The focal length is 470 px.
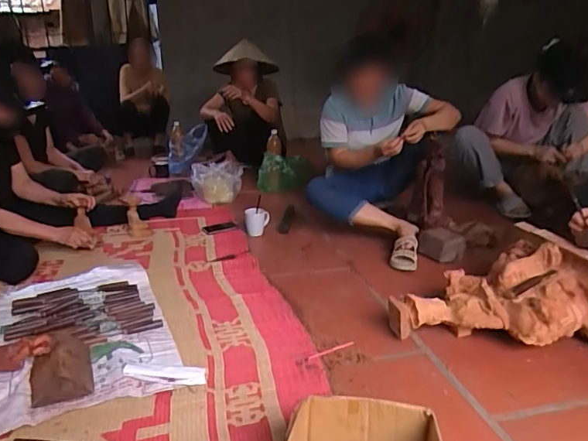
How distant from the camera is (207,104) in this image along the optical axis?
2379 millimetres

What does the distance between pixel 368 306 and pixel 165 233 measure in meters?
0.91

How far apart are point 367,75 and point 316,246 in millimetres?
750

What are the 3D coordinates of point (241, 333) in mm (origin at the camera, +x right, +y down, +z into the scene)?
(-144, 307, 1266)

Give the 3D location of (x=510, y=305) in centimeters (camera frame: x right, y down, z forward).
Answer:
(52.2, 20.6, 118.9)

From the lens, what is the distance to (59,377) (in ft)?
3.22

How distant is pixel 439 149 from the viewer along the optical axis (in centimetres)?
173.0

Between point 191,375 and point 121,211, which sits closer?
point 191,375

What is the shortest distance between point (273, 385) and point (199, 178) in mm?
1323

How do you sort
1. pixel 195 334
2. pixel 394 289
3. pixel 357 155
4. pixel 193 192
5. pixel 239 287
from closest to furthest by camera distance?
pixel 195 334 → pixel 239 287 → pixel 394 289 → pixel 357 155 → pixel 193 192

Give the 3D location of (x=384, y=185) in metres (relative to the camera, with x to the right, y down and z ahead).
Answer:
(0.365, -0.142, 1.940)

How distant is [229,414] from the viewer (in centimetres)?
98.3

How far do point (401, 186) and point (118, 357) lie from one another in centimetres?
130.0

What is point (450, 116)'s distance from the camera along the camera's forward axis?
1.84m

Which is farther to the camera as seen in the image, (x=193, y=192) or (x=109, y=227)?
(x=193, y=192)

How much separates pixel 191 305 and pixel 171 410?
413mm

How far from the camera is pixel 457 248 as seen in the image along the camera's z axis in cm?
163.4

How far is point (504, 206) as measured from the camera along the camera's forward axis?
2109 mm

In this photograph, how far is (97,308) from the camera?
1.33m

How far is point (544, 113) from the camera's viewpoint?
1960 mm

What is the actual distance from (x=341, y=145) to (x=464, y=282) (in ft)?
2.50

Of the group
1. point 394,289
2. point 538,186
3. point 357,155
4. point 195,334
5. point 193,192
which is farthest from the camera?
point 193,192

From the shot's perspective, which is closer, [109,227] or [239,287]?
[239,287]
